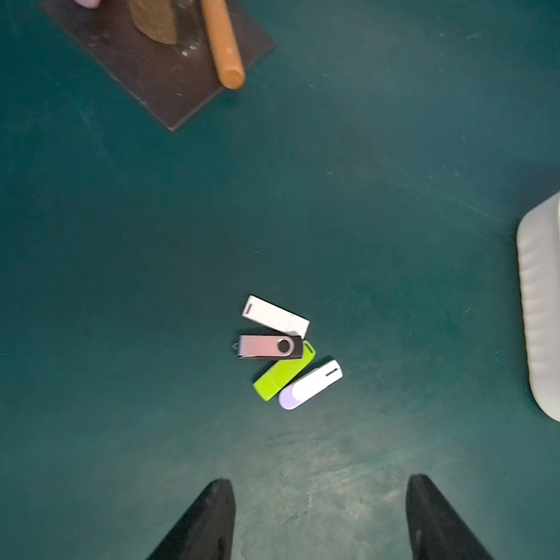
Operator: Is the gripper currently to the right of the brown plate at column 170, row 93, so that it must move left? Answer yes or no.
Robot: Yes.
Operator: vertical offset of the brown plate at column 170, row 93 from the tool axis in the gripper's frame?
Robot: Up: 4.3 inches.
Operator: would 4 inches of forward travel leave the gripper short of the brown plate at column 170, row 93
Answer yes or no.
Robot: Yes.
